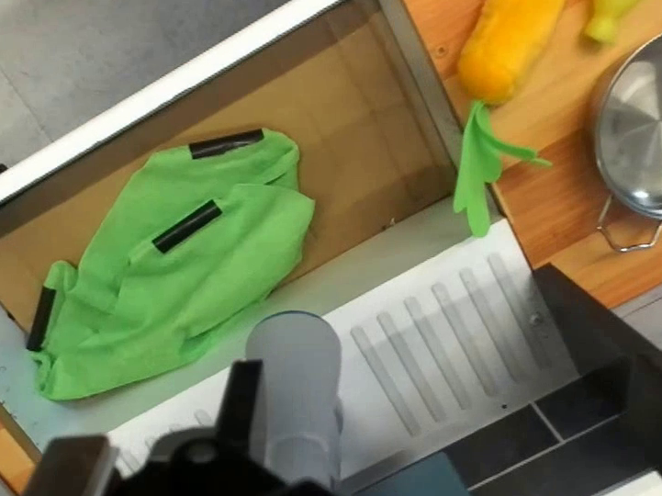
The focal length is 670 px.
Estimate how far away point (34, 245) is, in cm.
44.7
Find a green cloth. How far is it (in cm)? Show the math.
Position in the image: (146, 303)
Edge pixels: (41, 393), (293, 141)
Size in the image = √((293 − 41)² + (393 − 141)²) = 356 px
Real size ≈ 23.5 cm
Depth = focal length × real size / size in the image = 670 × 23.5 / 356 = 44.2 cm
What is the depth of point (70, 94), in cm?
87.1
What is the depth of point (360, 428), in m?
0.409
